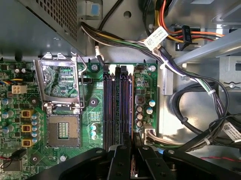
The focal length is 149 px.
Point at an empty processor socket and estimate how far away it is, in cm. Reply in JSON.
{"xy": [62, 129], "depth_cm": 18.9}
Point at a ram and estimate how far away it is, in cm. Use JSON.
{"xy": [131, 101], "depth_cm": 17.3}
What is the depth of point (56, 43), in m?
0.132
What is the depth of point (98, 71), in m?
0.187
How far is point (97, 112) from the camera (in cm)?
18.9
